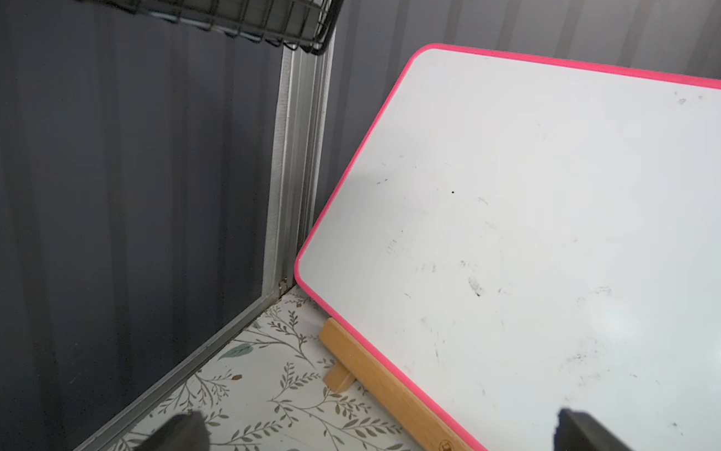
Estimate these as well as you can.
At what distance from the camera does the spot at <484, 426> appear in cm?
24.8
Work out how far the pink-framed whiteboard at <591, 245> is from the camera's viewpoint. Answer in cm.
24.5
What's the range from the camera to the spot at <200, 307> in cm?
37.6
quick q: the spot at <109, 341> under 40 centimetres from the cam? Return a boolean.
true
